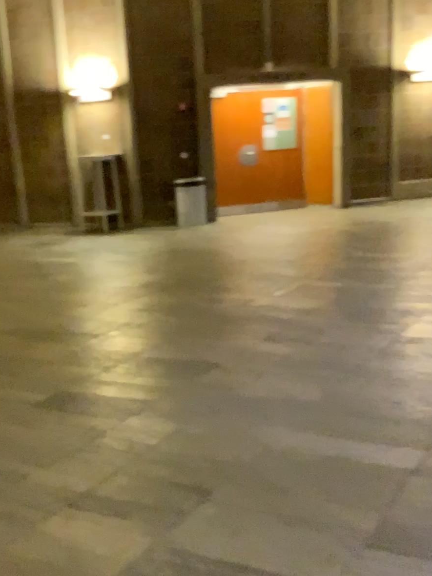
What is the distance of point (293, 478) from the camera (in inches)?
115

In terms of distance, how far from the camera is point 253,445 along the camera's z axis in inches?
130

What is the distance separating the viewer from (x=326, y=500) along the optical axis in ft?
8.91

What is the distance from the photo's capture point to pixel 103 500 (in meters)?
2.79

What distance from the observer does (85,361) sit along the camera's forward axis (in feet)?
15.2

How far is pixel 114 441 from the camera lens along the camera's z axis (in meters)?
3.39

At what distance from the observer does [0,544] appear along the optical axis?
2485mm

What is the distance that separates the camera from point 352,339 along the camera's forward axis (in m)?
4.91

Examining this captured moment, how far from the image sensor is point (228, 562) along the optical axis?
2327mm

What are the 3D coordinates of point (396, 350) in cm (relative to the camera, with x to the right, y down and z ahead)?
(105, 37, 463)
